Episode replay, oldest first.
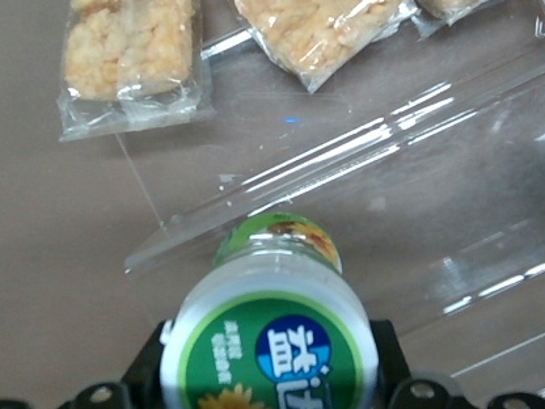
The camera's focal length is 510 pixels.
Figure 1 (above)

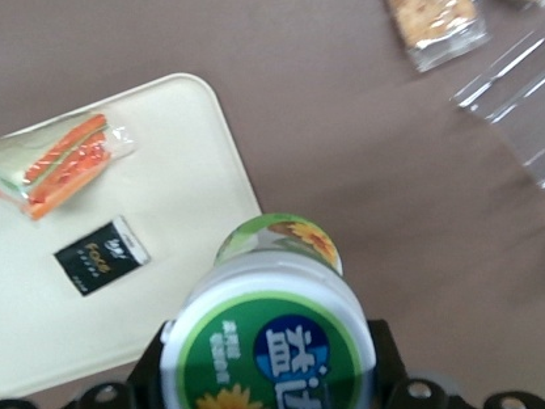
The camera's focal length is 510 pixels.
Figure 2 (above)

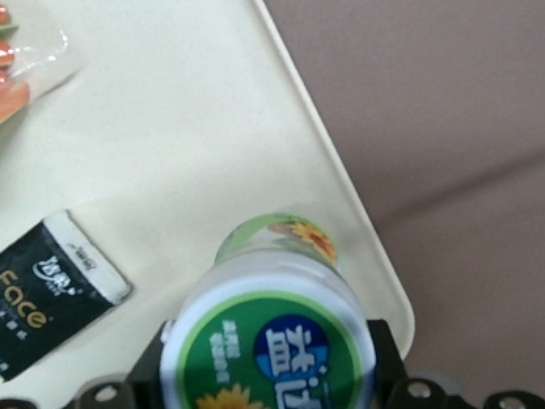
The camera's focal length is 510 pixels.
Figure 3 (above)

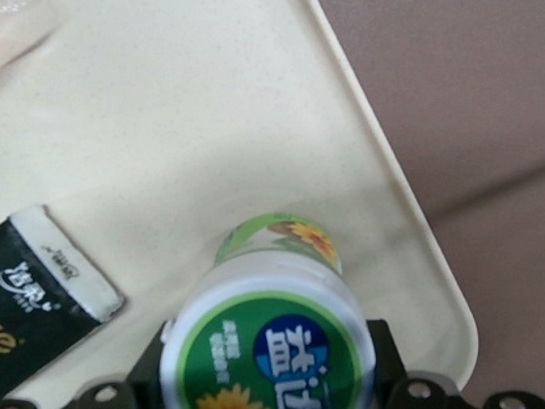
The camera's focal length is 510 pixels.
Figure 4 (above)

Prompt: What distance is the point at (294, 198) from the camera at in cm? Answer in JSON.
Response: {"value_cm": 20.8}

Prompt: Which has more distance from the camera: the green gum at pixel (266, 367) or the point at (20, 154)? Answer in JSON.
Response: {"value": "point at (20, 154)"}

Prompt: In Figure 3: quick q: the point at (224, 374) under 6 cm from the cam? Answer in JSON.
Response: {"value": false}

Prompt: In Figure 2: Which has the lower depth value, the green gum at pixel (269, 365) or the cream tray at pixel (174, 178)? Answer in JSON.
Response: {"value": "green gum"}

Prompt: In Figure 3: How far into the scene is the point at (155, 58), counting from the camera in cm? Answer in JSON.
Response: {"value_cm": 24.7}

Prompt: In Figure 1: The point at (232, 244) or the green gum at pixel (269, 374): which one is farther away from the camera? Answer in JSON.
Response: {"value": "point at (232, 244)"}

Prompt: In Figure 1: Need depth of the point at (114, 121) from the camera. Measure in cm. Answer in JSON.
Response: {"value_cm": 24.0}

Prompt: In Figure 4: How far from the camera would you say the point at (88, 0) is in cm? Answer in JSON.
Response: {"value_cm": 19.7}

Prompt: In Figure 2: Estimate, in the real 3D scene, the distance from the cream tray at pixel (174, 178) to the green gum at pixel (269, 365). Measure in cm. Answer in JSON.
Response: {"value_cm": 40.7}

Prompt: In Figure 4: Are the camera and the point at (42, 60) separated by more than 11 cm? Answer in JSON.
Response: {"value": true}

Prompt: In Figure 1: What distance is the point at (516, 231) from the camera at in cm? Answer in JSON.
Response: {"value_cm": 26.3}

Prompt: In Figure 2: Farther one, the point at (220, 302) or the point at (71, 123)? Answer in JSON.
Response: {"value": "point at (71, 123)"}

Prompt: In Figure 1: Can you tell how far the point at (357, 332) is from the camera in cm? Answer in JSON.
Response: {"value_cm": 12.2}

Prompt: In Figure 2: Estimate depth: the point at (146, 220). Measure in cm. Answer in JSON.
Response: {"value_cm": 53.3}

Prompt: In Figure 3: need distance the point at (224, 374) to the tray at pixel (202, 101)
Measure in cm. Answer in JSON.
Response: {"value_cm": 15.5}

